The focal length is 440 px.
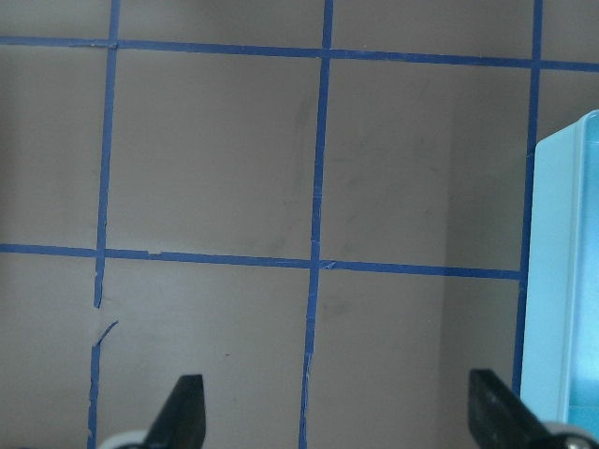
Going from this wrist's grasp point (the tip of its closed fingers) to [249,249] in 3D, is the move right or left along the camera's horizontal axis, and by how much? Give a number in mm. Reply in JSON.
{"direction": "left", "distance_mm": 71}

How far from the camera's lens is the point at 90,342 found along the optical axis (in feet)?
1.640

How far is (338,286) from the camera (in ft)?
1.622

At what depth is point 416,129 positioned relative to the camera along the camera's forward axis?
0.491 m

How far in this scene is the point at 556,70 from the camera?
48.7cm

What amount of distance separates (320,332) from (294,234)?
0.116 meters

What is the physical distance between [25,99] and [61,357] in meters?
0.300

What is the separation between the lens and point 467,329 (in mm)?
493

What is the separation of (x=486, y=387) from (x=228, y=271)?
1.280ft

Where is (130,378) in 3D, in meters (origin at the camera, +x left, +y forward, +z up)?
(0.196, 0.500, -0.177)

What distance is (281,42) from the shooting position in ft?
1.611

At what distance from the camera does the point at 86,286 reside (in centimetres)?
49.9

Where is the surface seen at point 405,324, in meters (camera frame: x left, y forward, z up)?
(-0.118, 0.494, -0.113)

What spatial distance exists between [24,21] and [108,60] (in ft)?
0.353

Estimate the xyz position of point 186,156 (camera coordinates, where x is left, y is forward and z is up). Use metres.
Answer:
(0.130, 0.495, 0.077)

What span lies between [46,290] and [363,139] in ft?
1.319

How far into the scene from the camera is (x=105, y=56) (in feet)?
1.620

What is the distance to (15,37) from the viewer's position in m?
0.495

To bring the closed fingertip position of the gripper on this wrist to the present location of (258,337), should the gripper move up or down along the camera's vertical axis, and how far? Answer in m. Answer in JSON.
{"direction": "down", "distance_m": 0.071}

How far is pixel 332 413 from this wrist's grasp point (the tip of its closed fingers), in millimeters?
373

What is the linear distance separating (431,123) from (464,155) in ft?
0.169

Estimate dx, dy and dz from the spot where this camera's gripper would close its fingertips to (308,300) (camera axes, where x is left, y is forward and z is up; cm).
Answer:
(0.4, 33.5, -2.9)
